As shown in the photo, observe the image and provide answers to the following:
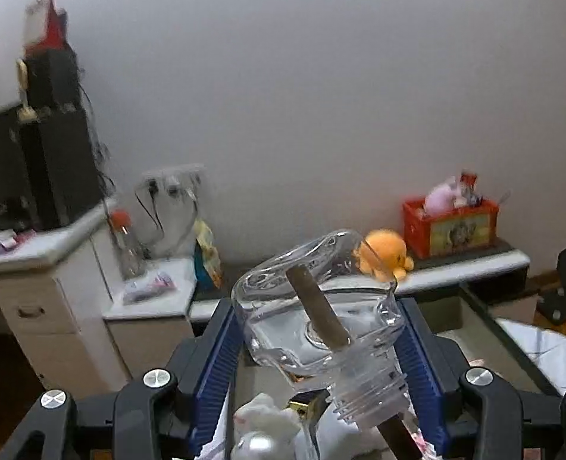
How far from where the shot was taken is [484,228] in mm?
1198

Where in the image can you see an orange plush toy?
(385, 252)

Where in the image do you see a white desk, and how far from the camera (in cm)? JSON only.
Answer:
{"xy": [25, 249], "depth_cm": 88.4}

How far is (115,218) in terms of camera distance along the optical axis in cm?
122.8

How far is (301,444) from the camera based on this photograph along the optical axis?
264mm

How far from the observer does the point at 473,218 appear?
1.184 meters

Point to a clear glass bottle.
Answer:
[323, 332]

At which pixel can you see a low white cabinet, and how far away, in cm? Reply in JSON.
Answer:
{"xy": [150, 321], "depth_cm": 107.4}

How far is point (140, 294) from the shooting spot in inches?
45.67

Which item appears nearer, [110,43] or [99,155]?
[110,43]

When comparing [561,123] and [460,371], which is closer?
[460,371]

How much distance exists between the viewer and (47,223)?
39.88 inches

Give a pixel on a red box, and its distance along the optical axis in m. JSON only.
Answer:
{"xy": [451, 225], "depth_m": 1.191}

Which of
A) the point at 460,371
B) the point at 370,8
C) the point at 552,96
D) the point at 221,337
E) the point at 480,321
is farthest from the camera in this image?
the point at 552,96

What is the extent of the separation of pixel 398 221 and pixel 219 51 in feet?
3.071

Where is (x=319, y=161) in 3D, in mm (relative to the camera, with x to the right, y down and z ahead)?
(133, -249, 1319)

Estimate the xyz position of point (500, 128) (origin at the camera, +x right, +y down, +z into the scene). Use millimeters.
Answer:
(900, -419, 1289)

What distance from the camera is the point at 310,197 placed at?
1363mm

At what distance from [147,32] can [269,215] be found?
2.736 feet

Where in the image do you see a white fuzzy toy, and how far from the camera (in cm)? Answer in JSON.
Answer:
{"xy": [263, 422], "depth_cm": 24.2}

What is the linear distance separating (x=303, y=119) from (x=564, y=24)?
1343 millimetres

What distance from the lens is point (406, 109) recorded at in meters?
1.261

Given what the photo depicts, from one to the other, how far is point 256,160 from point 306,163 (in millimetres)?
182
